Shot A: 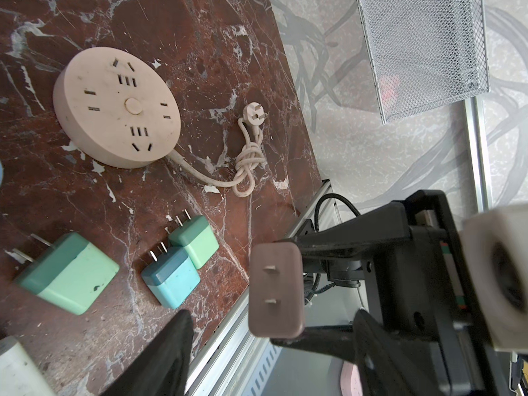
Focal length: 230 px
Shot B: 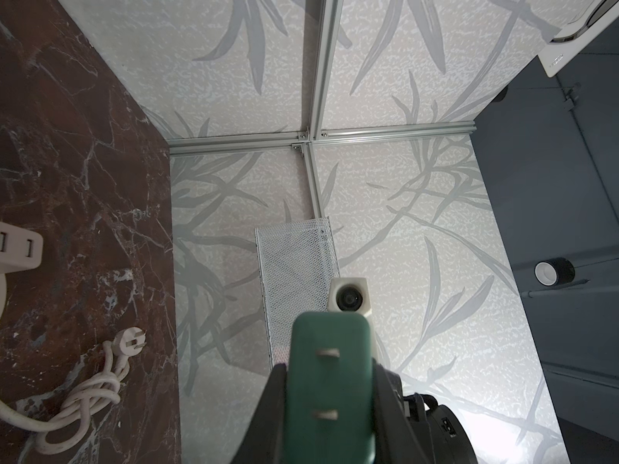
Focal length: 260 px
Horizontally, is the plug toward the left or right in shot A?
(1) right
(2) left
(2)
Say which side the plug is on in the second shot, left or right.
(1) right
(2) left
(2)
